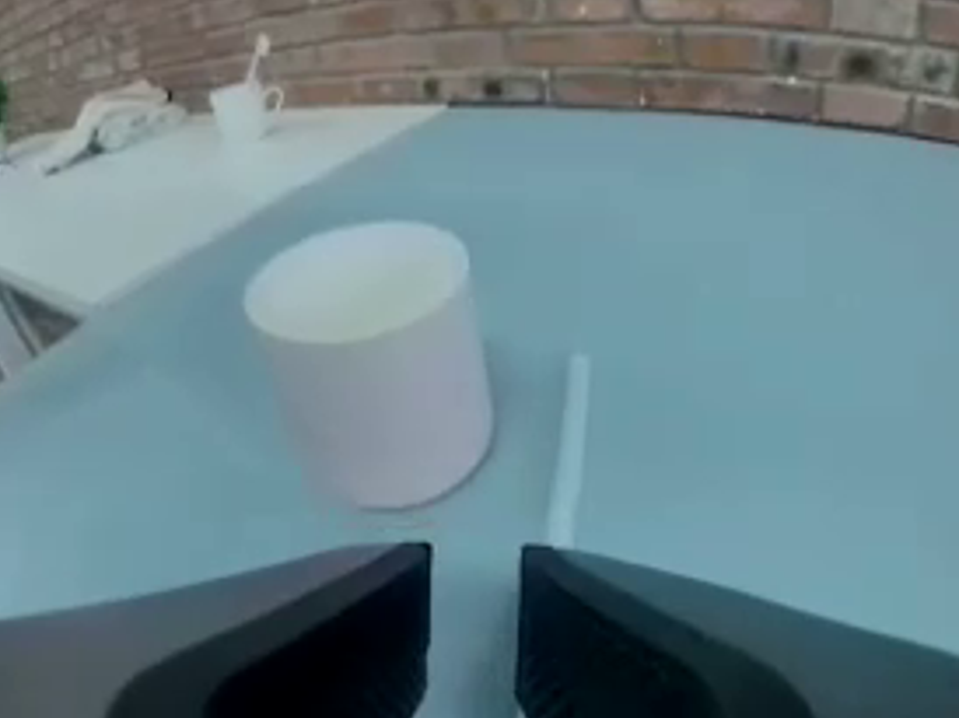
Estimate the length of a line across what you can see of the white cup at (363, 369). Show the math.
Real span ≈ 7.3 cm
Edges: (274, 385), (485, 349)
Span in the image = √((485 - 274)² + (385 - 349)²) = 214 px
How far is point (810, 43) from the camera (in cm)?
53.4
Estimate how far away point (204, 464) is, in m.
0.217
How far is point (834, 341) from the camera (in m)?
0.248
